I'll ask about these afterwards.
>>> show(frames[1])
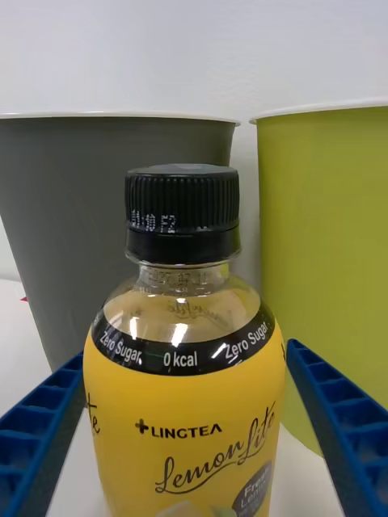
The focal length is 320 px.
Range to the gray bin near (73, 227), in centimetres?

19.1 cm.

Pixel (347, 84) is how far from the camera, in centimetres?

28.9 cm.

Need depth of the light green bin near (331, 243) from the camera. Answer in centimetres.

16.6 cm.

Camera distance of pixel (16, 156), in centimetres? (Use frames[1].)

17.5 cm.

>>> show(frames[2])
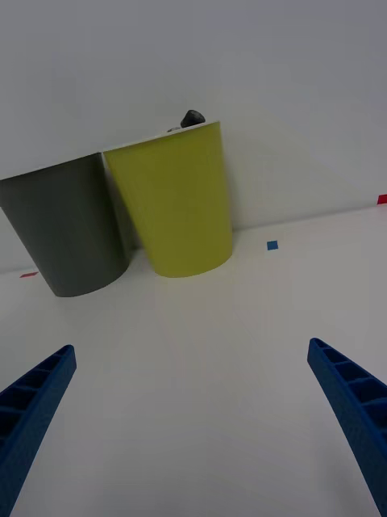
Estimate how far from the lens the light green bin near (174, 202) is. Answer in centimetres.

48.4 cm.

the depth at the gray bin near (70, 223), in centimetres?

51.7 cm.

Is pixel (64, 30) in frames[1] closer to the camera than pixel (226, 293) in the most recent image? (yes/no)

Yes.

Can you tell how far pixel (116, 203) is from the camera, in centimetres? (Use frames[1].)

18.4 cm.

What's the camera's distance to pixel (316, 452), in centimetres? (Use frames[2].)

23.4 cm.

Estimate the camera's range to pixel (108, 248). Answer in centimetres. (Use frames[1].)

19.9 cm.

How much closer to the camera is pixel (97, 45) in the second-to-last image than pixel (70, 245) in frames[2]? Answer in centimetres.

18.5 cm.

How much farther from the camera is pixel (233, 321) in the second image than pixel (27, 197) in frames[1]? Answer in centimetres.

21.6 cm.

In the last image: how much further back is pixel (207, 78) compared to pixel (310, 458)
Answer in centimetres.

33.3 cm.

